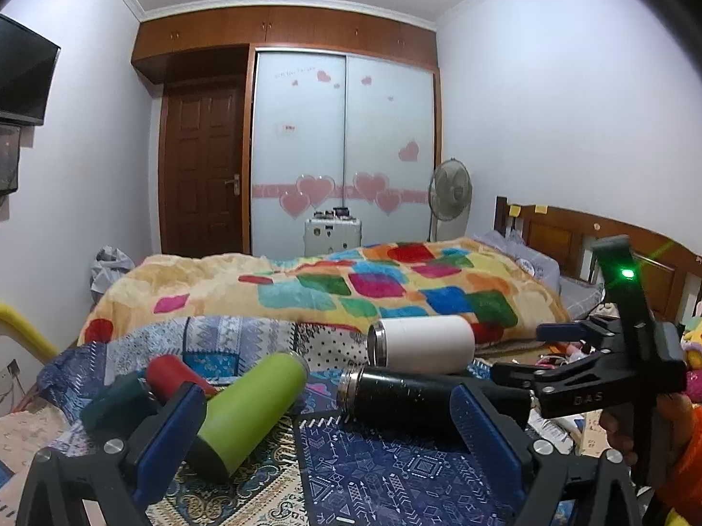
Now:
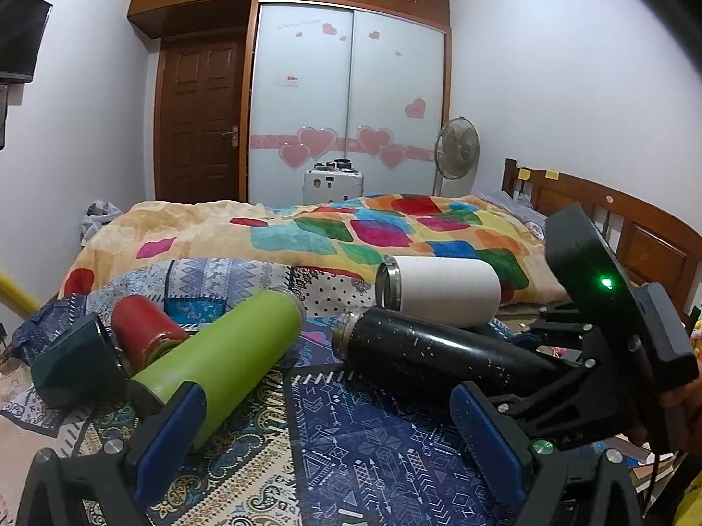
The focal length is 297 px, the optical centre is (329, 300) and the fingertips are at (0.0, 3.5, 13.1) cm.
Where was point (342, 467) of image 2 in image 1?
[339, 487]
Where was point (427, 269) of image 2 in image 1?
[410, 329]
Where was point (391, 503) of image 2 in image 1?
[376, 513]
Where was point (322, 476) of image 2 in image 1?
[324, 494]
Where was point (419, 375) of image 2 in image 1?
[404, 413]
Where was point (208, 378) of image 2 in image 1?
[238, 424]
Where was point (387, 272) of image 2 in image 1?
[375, 334]
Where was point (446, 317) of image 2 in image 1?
[429, 367]
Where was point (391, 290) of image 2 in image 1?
[378, 349]
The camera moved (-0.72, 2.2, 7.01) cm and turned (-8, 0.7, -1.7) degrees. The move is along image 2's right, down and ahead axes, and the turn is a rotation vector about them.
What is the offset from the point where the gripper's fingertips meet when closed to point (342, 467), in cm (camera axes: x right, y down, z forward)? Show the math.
In image 1: (339, 487)
Lens distortion: too large to triangulate
Estimated depth ≈ 17.5 cm
Right of the camera ≈ 0.9 cm
Down from the camera ≈ 11.2 cm
From the fingertips = (right, down, depth) − fingertips = (0.9, 11.2, 17.5) − (0.0, 3.5, 13.1) = (0.9, 7.7, 4.4) cm
Between the fingers? no
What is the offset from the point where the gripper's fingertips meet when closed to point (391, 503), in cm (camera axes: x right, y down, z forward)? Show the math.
In image 1: (376, 513)
Lens distortion: too large to triangulate
Estimated depth ≈ 14.9 cm
Right of the camera ≈ 3.9 cm
Down from the camera ≈ 12.7 cm
From the fingertips = (right, down, depth) − fingertips = (3.9, 12.7, 14.9) − (0.0, 3.5, 13.1) = (3.9, 9.2, 1.8) cm
Between the fingers? no
